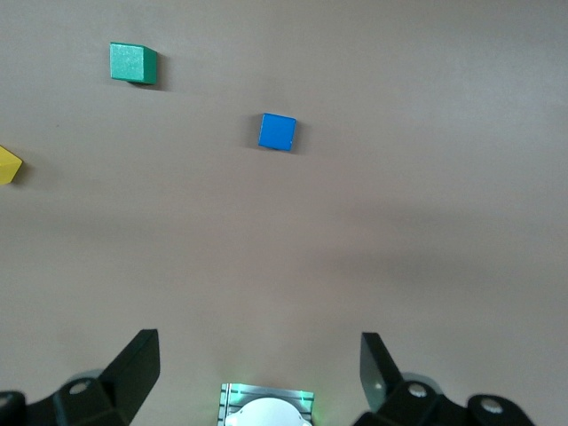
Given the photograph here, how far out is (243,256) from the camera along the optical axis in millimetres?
635

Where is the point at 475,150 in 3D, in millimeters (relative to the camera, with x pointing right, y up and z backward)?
(324, 110, -584)

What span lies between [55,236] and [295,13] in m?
0.564

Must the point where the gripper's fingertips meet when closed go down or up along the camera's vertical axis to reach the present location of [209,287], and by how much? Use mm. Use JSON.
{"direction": "down", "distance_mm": 80}

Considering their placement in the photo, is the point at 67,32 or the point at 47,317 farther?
the point at 47,317

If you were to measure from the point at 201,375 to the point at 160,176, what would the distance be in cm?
42.3

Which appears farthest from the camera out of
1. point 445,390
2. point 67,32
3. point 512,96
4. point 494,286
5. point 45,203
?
point 445,390

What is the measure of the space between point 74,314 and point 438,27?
826 millimetres

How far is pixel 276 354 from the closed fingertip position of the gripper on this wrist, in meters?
0.581

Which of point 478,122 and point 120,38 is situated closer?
point 120,38

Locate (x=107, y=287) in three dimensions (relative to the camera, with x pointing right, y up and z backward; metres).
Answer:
(-0.340, -0.139, -0.651)

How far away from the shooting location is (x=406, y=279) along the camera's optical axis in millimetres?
652

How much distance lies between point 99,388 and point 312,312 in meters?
0.588

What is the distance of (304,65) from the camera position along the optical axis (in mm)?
542

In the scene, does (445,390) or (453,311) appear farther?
(445,390)

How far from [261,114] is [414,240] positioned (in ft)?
1.162

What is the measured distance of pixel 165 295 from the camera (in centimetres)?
65.7

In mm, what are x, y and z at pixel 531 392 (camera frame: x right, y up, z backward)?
(527, -384, -733)

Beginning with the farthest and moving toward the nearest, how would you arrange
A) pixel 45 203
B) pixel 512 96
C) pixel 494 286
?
pixel 494 286 → pixel 45 203 → pixel 512 96

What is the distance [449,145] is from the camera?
0.581 meters

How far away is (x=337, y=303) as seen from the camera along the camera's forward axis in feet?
2.184

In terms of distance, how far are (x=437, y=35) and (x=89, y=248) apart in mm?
696

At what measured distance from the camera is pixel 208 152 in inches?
22.81

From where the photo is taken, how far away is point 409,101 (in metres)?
0.560

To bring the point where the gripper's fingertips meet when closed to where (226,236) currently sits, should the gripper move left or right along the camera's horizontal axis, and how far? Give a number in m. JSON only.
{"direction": "left", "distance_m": 0.097}

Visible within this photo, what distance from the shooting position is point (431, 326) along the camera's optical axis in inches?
26.91

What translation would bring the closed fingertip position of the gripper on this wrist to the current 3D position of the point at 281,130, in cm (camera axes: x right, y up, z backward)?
(0.4, 18.7, -36.1)
